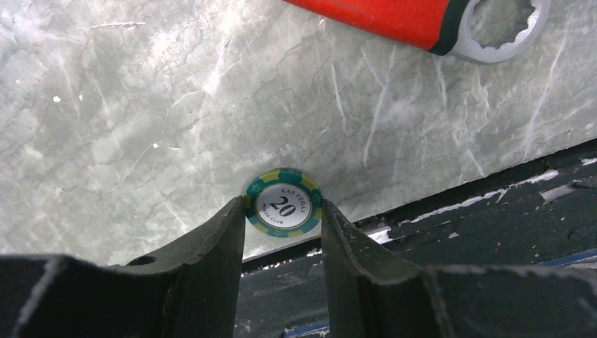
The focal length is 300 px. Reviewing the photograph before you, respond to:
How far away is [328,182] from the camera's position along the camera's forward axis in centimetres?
14.9

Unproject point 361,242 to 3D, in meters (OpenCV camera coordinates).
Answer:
(0.019, 0.022, 0.092)

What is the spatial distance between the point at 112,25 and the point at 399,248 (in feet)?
0.56

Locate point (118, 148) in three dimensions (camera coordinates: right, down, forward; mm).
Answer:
(-85, -11, 142)

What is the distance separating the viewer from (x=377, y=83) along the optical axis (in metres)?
0.12

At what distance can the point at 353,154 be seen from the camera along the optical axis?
141 mm

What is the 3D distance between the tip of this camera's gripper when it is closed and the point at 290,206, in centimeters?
0.3

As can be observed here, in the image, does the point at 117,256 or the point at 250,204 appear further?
the point at 117,256

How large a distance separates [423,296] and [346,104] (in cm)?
10.2

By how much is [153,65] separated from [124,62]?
0.01 metres

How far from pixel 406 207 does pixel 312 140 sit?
62 millimetres

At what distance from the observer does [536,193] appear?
0.484 feet

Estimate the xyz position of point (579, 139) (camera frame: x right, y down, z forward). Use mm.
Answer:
(125, -14, 134)

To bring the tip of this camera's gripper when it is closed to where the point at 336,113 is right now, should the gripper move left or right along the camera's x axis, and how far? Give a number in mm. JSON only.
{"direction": "right", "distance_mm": 23}

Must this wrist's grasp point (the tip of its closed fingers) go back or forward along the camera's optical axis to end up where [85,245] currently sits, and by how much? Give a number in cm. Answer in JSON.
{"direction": "forward", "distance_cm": 2.5}

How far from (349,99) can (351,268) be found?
3.14 inches

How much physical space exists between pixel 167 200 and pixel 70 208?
2.17 inches

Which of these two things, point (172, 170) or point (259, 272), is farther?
point (259, 272)

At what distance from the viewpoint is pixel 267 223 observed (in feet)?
0.51

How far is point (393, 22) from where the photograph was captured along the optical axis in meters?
0.10

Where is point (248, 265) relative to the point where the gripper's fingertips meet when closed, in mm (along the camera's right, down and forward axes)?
(-23, 38, 31)

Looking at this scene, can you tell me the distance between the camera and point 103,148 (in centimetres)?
14.3

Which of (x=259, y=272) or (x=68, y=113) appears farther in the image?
(x=259, y=272)

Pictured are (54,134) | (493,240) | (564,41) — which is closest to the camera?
(564,41)

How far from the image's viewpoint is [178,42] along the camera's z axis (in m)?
0.12

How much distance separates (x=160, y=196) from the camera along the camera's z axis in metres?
0.16

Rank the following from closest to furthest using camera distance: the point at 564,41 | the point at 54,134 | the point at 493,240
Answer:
the point at 564,41
the point at 54,134
the point at 493,240
